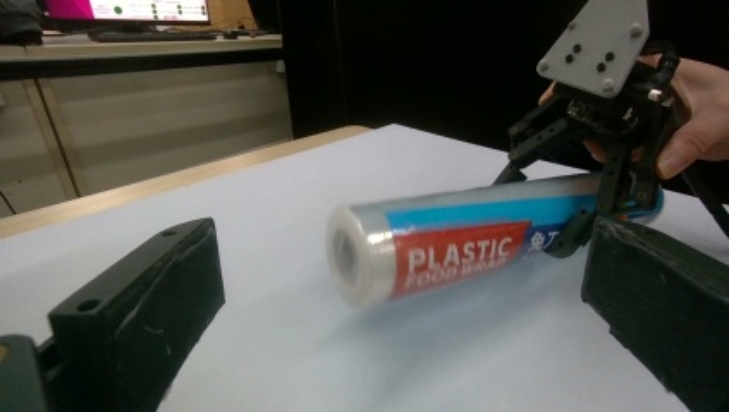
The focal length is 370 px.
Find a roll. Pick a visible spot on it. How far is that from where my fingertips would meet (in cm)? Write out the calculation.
Where the fingertips would meet: at (396, 231), depth ~ 11.4 cm
Roll: at (413, 244), depth ~ 20.5 cm
Forward = object depth - fingertip depth = 20.5 - 11.4 = 9.1 cm
Right of the fingertips ~ 1.7 cm
Down from the fingertips ~ 1.4 cm
Straight-line distance = sqrt(forward**2 + right**2 + down**2) = sqrt(9.1**2 + 1.7**2 + 1.4**2) = 9.4 cm
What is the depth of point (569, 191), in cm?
26.3
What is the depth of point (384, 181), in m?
0.473
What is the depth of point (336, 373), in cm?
22.0
